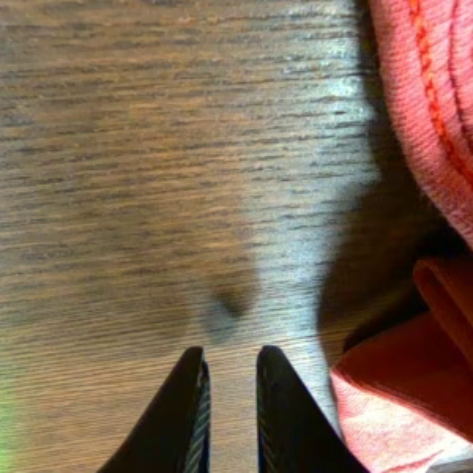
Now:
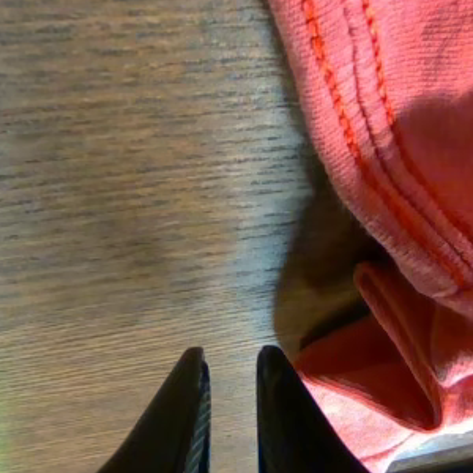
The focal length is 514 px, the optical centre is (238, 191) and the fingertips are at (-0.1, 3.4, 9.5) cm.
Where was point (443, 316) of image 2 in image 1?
out of view
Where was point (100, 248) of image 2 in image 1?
[136, 235]
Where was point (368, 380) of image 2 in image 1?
[426, 389]
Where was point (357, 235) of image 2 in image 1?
[424, 227]
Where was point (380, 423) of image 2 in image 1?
[422, 430]
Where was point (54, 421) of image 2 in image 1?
[75, 421]
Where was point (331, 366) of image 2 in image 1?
[381, 371]
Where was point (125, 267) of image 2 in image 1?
[162, 257]
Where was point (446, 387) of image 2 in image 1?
out of view
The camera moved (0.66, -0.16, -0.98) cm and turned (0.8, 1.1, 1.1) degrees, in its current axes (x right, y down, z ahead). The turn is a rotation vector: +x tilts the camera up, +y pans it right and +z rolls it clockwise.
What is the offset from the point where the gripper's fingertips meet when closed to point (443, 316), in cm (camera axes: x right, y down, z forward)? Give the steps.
Match in image 1: out of view, so can't triangulate
Estimated depth ~ 8.0 cm
Right of the camera = (x - centre x) * depth / focal length = (443 - 238) * 8.0 / 514 = 3.2 cm
Down from the camera = (y - centre y) * depth / focal length = (316 - 191) * 8.0 / 514 = 1.9 cm
Offset = (right, down, depth) - fingertips = (3.2, 1.9, 8.0) - (-0.1, 3.4, 9.5) = (3.3, -1.5, -1.5) cm
Would the fingertips close on that exact spot? no
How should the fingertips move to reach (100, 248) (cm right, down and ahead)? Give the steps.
Match in image 1: (136, 235)
Lens distortion: small
Corrected for the turn = (136, 235) rotated by (-0.8, -1.1, -1.1) degrees = (126, 244)
Parallax in x = 126 - 100 = 26 px
Pixels from centre = 126 - 238 = -112 px
Depth = (focal length * move right - pixels from centre * move ahead) / parallax = (514 * 0.66 - (-112) * (-0.98)) / 26 = (339.24 - 109.76) / 26 = 229.48 / 26 = 8.8 cm
Right of the camera = (x - centre x) * depth / focal length = (100 - 238) * 8.8 / 514 = -2.4 cm
Down from the camera = (y - centre y) * depth / focal length = (248 - 191) * 8.8 / 514 = 1.0 cm
Offset = (right, down, depth) - fingertips = (-2.4, 1.0, 8.8) - (-0.1, 3.4, 9.5) = (-2.3, -2.4, -0.7) cm
Would the fingertips close on that exact spot? no
